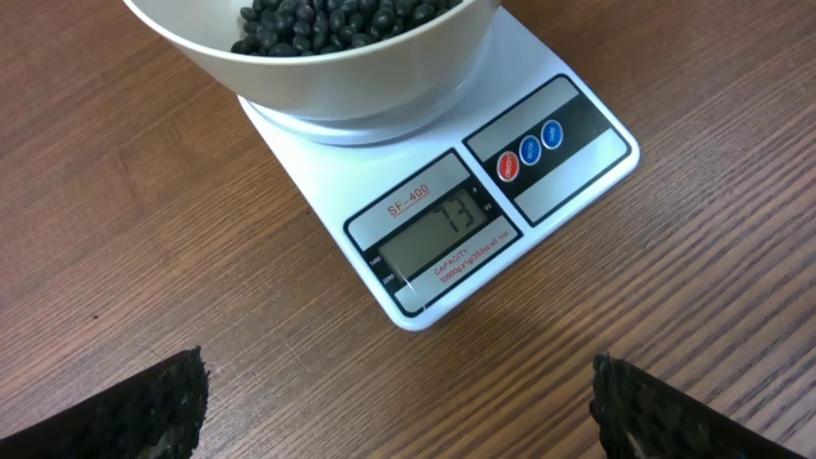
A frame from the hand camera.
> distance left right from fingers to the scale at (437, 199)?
1.5 centimeters to the right, approximately.
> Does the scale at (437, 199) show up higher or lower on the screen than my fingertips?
The scale at (437, 199) is higher in the picture.
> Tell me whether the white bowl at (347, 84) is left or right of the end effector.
My answer: left.
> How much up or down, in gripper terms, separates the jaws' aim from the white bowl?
Offset is 5.4 centimeters up.
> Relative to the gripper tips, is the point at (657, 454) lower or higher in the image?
The point at (657, 454) is lower in the image.
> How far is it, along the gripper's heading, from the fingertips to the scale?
11.6 centimeters from the fingertips.
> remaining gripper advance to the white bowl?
8.1 centimeters along the approach axis.
